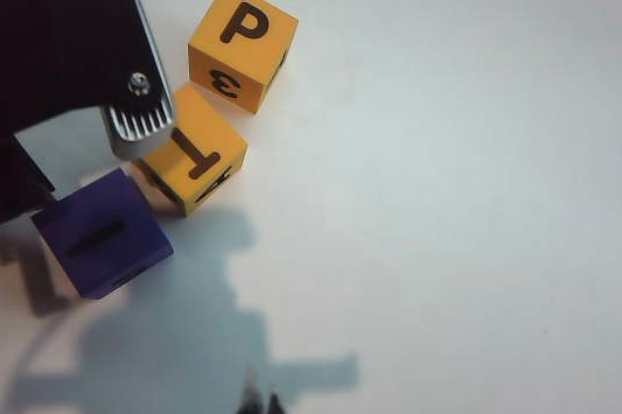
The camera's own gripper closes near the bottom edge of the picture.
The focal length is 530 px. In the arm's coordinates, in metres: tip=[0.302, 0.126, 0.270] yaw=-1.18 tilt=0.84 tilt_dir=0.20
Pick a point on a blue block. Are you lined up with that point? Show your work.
Blue block: pixel (103, 234)
Where the gripper would land if lowered vertically: (217, 364)
Error right in the image ≈ -0.067 m
Error up in the image ≈ 0.066 m
Image right, in the arm's axes = (cos(yaw), sin(yaw)) = (cos(-1.18), sin(-1.18)) = (0.381, -0.925)
Image up, in the arm's axes = (-sin(yaw), cos(yaw)) = (0.925, 0.381)
Move = error right × image right + error up × image up = -0.067 × (0.381, -0.925) + 0.066 × (0.925, 0.381) = (0.036, 0.087) m
Goal = tip + move = (0.302, 0.126) + (0.036, 0.087) = (0.338, 0.213) m
Length of the move = √(0.036² + 0.087²) = 0.094 m
Lined up (within 0.02 m)? 0.094 ≥ 0.02, so no
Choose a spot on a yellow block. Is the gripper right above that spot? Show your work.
Yellow block: pixel (240, 42)
Where the gripper would land if lowered vertically: (217, 364)
Error right in the image ≈ -0.002 m
Error up in the image ≈ 0.187 m
Image right, in the arm's axes = (cos(yaw), sin(yaw)) = (cos(-1.18), sin(-1.18)) = (0.381, -0.925)
Image up, in the arm's axes = (-sin(yaw), cos(yaw)) = (0.925, 0.381)
Move = error right × image right + error up × image up = -0.002 × (0.381, -0.925) + 0.187 × (0.925, 0.381) = (0.172, 0.073) m
Goal = tip + move = (0.302, 0.126) + (0.172, 0.073) = (0.474, 0.199) m
Length of the move = √(0.172² + 0.073²) = 0.187 m
Lined up (within 0.02 m)? 0.187 ≥ 0.02, so no
